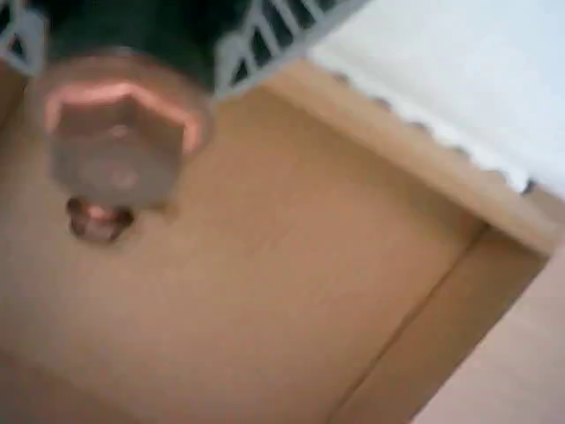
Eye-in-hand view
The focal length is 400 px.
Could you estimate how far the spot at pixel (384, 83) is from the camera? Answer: Its depth is about 5.5 inches.
